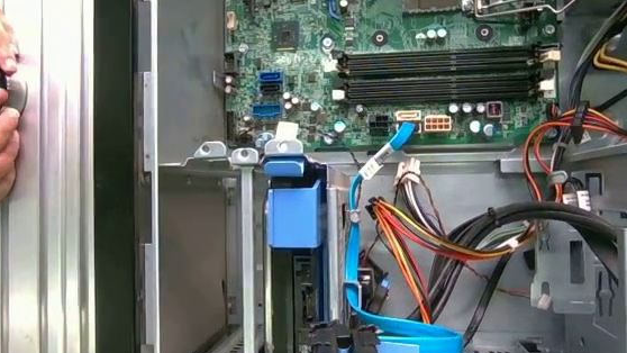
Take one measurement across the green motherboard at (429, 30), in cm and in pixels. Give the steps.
Actual size ≈ 24.2 cm
Endpoints: (226, 30), (557, 30)
Size in the image = 557 - 226 = 331 px
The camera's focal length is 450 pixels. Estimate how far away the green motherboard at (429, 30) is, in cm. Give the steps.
Distance = focal length * actual size / size in the image = 450 * 24.2 / 331 = 32.9 cm
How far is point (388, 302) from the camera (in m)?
0.337
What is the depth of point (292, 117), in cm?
33.7
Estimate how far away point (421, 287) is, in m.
0.269
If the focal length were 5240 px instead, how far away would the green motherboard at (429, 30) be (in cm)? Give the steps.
Distance = focal length * actual size / size in the image = 5240 * 24.2 / 331 = 383.1 cm
